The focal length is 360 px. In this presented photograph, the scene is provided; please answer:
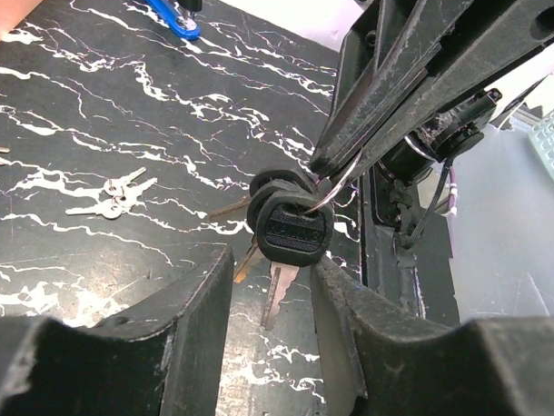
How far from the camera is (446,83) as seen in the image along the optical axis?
11.4 centimetres

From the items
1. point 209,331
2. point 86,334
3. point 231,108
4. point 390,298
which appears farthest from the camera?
point 231,108

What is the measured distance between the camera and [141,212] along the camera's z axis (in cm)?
31.9

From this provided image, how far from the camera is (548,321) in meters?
0.034

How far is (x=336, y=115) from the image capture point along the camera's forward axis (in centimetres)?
13.4

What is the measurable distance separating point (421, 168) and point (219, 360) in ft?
1.295

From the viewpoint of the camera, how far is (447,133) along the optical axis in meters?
0.369

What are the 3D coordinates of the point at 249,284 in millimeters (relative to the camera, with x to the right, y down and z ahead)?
(-25, 70, 322)

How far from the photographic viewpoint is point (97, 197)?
1.021 ft

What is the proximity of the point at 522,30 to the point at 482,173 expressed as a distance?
0.533 metres

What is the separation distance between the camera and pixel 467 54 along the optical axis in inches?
4.39

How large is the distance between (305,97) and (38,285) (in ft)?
1.278

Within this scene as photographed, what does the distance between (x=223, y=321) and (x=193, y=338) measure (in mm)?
46

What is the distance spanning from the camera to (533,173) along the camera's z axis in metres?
0.644

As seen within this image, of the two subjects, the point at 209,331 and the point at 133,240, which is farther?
the point at 133,240

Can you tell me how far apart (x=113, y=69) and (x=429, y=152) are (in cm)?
37.3

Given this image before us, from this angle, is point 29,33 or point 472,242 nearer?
point 29,33

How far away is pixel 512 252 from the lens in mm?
497

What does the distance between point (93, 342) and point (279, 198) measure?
8.0cm

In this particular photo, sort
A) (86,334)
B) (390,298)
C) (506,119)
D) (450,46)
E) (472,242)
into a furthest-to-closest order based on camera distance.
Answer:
(506,119)
(472,242)
(390,298)
(450,46)
(86,334)

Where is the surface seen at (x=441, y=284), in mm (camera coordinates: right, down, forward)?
(191, 89, 412)

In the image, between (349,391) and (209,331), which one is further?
(209,331)

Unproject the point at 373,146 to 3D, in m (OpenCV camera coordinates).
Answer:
(0.032, -0.020, 0.119)
